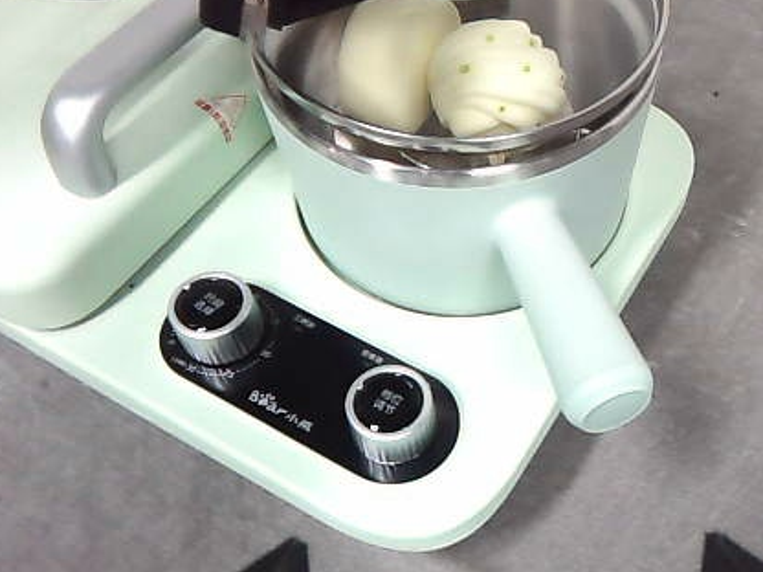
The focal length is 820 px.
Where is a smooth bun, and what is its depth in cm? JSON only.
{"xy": [384, 54], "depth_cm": 33.3}
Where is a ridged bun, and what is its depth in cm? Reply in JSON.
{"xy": [499, 79], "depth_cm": 32.1}
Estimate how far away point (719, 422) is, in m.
0.39
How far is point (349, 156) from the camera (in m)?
0.28
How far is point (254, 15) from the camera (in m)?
0.29
